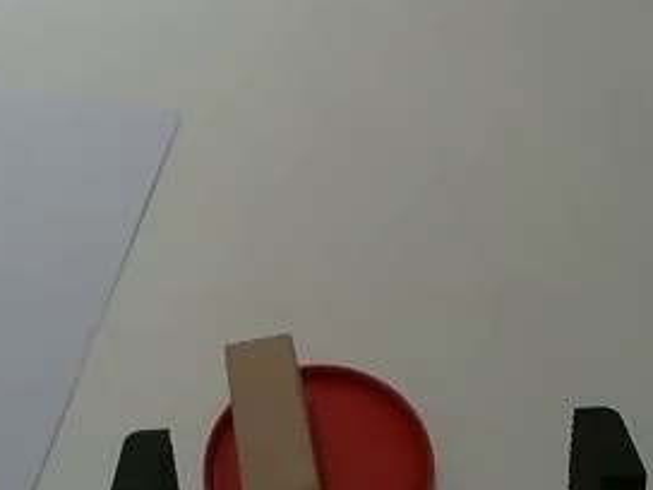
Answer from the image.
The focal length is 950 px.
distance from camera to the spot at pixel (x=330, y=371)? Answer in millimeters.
289 millimeters.
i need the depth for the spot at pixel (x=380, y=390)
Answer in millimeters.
285 millimeters.
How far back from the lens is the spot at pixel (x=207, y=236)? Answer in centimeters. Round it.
33 centimeters.
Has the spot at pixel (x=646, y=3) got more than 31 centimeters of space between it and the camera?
Yep.
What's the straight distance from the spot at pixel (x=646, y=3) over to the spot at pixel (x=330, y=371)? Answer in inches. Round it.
9 inches.
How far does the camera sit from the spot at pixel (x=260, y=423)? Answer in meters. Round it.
0.24 meters.
